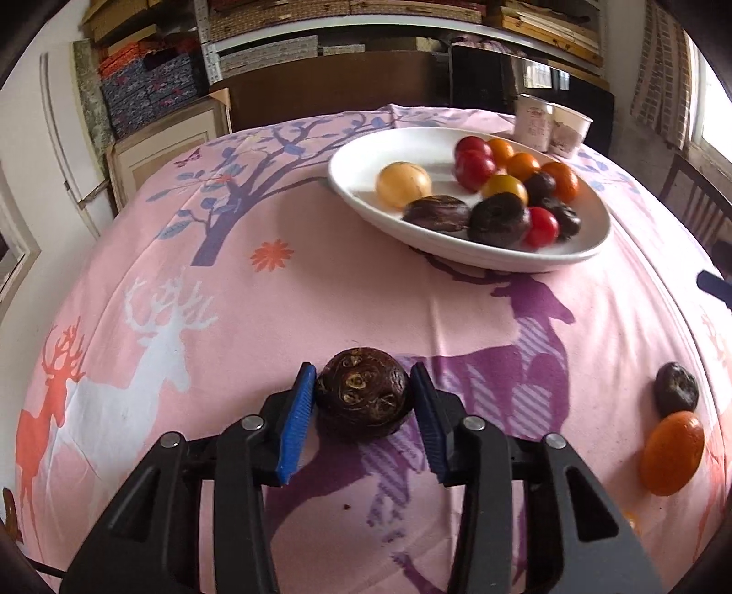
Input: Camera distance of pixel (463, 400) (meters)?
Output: 0.122 meters
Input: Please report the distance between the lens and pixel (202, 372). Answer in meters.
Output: 0.137 meters
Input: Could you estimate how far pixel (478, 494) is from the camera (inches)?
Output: 1.9 inches
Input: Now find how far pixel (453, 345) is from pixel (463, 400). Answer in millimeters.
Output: 31 millimeters
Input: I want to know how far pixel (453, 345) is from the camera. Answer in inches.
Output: 5.6 inches
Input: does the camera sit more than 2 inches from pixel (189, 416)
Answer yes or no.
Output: yes
